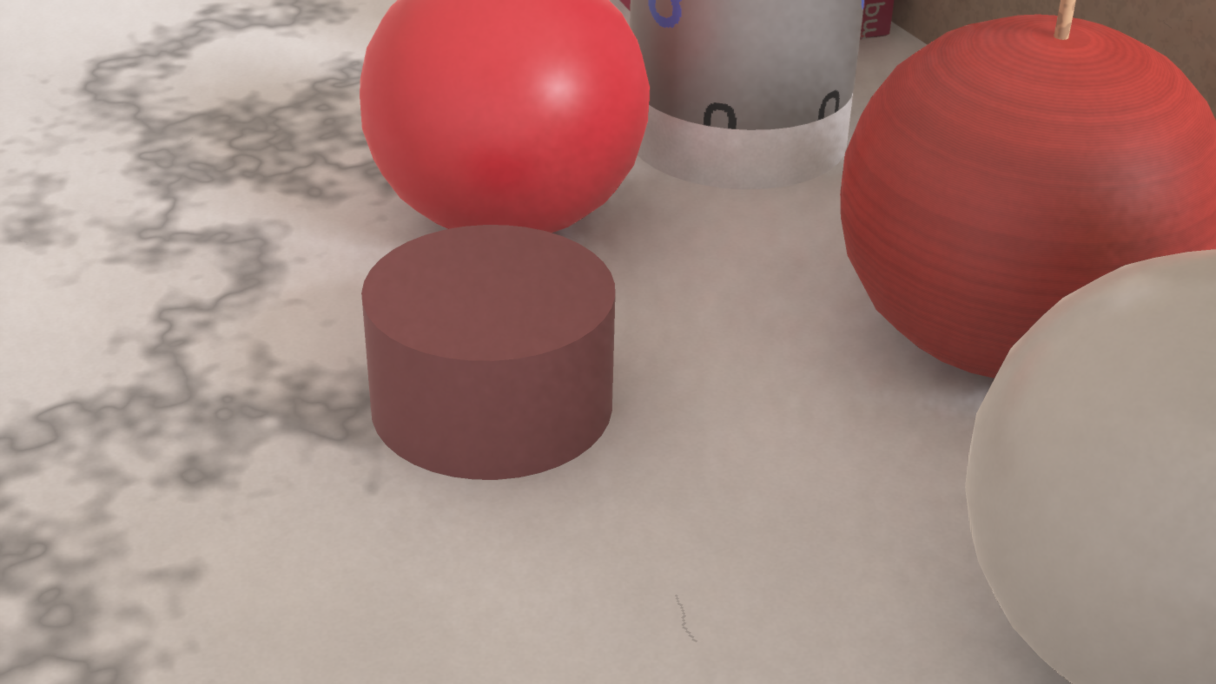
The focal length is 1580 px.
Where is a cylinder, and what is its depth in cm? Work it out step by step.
Position in the image: (490, 351)
Opposite edges: (366, 352), (613, 352)
Span in pixels = 613 - 366 = 247 px
Actual span ≈ 4.2 cm
Depth = focal length × actual span / span in pixels = 1580 × 4.2 / 247 = 26.9 cm
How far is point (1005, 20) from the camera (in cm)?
28.3
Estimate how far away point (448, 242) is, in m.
0.288
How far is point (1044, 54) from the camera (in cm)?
26.9
